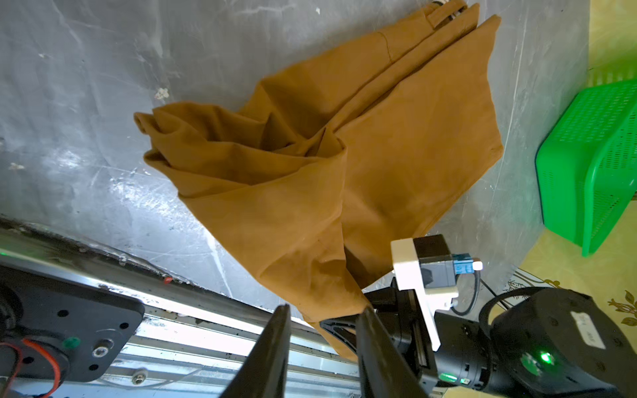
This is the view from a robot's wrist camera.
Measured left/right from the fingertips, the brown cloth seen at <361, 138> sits 4.3 centimetres right.
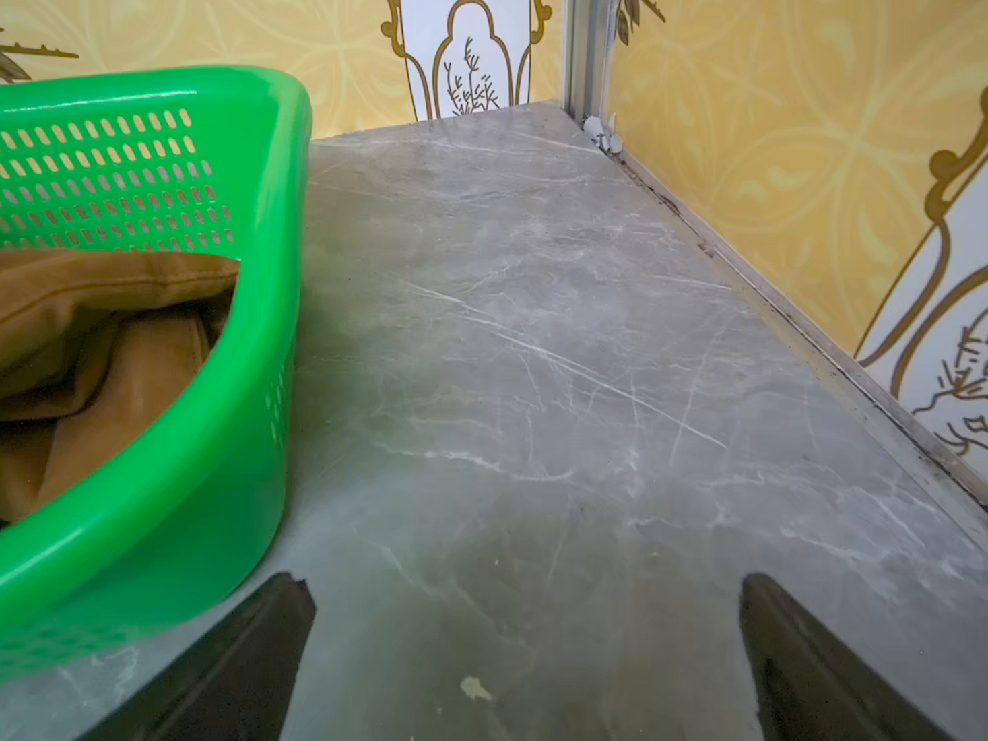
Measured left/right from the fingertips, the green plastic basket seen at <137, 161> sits 21.5 centimetres left.
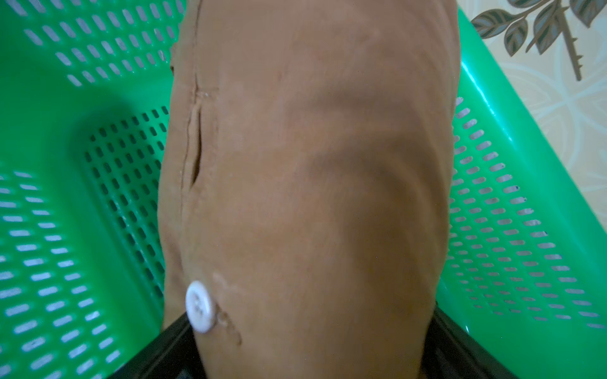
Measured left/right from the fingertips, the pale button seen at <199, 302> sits 3.2 centimetres left.
